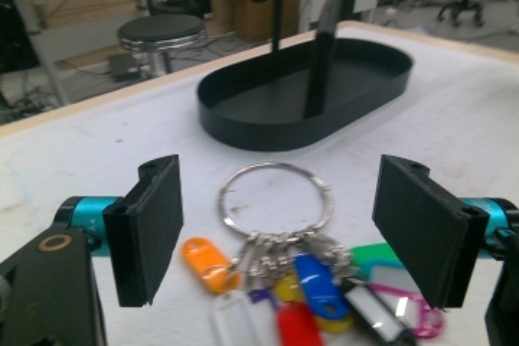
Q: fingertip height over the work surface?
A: ~3.6 inches
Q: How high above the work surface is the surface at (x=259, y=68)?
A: ~0.7 inches
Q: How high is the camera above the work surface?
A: ~6.7 inches
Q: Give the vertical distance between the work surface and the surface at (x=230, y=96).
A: ~0.0 inches
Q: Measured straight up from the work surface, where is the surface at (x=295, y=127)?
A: ~1.0 inches
